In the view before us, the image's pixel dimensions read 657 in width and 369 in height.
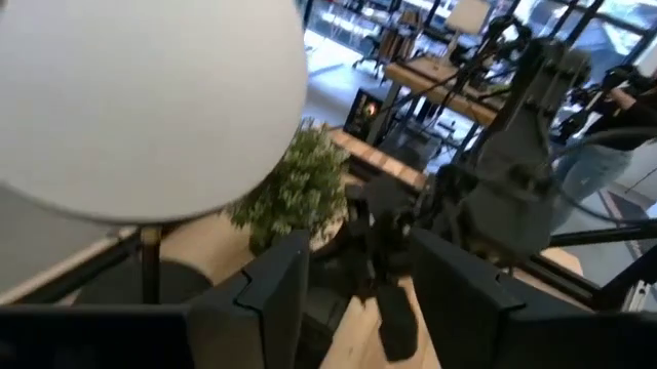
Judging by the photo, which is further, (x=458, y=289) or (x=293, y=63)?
(x=293, y=63)

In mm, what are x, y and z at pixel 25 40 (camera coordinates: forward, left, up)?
(145, 135, 65)

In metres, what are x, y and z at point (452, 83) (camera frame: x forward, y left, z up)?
(2.134, -0.783, 0.670)

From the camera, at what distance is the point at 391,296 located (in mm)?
267

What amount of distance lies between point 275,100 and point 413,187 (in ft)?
2.193

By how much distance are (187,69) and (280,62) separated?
2.31 inches

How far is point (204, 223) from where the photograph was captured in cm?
52.9

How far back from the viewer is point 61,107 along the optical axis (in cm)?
15.4

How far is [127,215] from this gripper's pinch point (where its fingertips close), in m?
0.129

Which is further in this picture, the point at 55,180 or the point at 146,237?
the point at 146,237

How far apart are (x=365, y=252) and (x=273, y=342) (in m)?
0.248

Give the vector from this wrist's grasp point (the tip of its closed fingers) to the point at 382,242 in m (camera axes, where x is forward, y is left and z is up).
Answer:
(0.190, -0.036, -0.031)

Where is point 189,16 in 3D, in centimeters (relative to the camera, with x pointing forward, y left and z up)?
(17.5, 7.5, 9.0)

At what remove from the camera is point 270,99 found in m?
0.209

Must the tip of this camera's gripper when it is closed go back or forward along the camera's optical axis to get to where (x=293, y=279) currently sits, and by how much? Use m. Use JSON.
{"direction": "back", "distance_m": 0.029}

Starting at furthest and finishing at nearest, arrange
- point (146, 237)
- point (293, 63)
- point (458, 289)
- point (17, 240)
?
1. point (17, 240)
2. point (146, 237)
3. point (293, 63)
4. point (458, 289)

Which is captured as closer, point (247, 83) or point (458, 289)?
point (458, 289)

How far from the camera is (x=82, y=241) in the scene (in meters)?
1.317

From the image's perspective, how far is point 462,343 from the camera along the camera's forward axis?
0.238 ft

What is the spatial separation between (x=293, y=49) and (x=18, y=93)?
0.468 ft

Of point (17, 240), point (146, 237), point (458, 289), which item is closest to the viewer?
point (458, 289)

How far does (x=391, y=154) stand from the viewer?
2.795m

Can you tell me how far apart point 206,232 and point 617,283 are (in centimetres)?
79.0

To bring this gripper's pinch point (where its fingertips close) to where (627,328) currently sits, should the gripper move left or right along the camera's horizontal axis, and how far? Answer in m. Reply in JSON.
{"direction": "right", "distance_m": 0.023}

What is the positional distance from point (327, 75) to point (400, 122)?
1474mm

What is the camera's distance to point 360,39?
16.170ft

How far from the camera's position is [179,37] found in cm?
17.2
